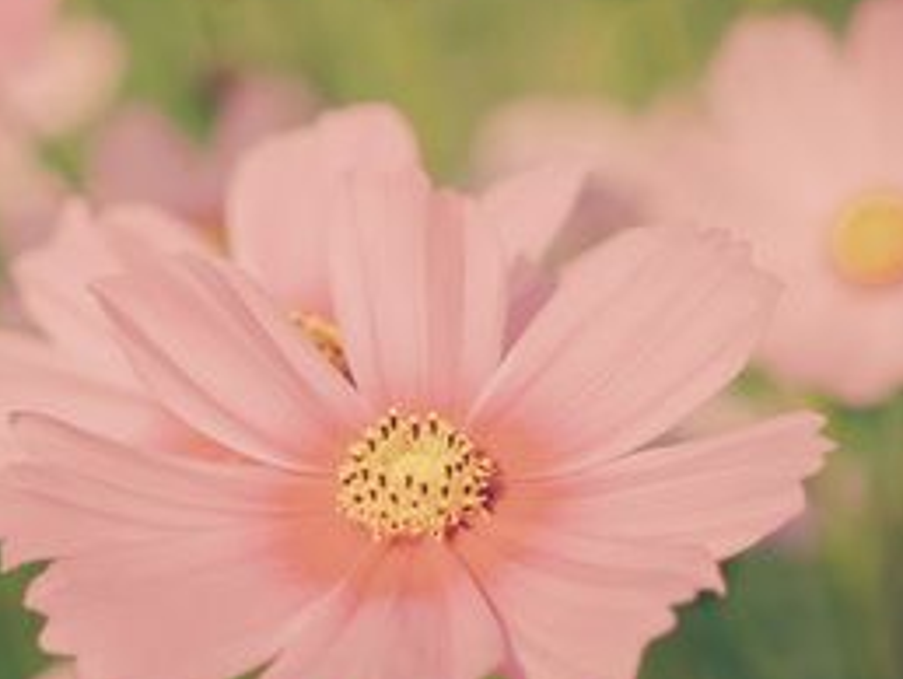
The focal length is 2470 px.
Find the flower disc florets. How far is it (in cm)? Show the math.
Position in the image: (414, 477)
Endpoints: (341, 481), (491, 474)
Apparent size = √((491 − 341)² + (481 − 474)²) = 150 px
Actual size ≈ 1.4 cm
Distance = focal length × actual size / apparent size = 2470 × 1.4 / 150 = 23.1 cm
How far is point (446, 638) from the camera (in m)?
0.211
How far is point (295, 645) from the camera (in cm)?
21.1
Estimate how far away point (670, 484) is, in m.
0.217
